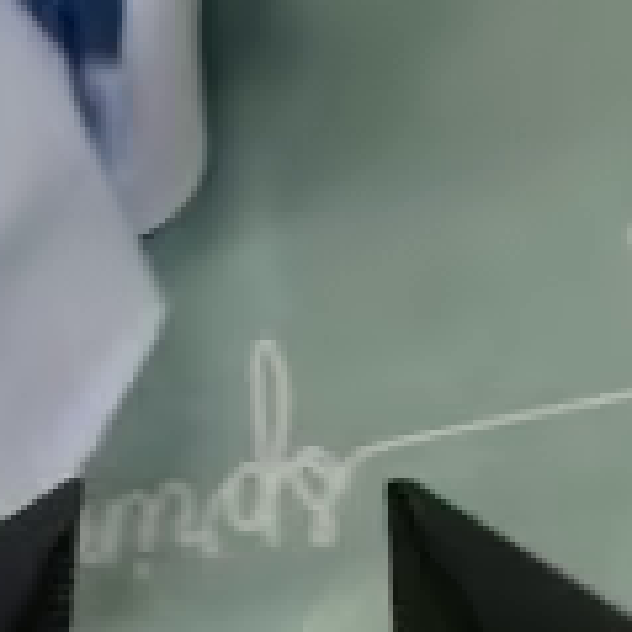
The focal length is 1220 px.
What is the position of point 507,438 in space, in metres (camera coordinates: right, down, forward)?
(0.038, 0.024, 0.245)

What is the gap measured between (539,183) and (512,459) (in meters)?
0.056

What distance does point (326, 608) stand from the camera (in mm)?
274

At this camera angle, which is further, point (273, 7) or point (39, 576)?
point (273, 7)

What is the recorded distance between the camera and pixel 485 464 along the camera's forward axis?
9.77 inches

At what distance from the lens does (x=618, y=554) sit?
24.2 cm

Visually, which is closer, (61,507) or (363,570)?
(61,507)

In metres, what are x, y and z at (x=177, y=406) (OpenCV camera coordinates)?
(-0.031, 0.020, 0.272)

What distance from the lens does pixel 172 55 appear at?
0.238 m

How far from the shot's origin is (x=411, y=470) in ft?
0.836

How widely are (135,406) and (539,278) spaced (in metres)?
0.098

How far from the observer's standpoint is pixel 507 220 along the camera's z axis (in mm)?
231

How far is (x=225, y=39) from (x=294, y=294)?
54mm

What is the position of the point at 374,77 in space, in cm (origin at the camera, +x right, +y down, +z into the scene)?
(1.1, -4.6, 23.2)

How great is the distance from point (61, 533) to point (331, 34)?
11.1 centimetres

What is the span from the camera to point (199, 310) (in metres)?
0.262

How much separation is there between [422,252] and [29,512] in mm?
98

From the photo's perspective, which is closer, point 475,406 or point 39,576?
point 39,576

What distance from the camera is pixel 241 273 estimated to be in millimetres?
256

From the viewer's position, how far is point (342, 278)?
24.8 centimetres
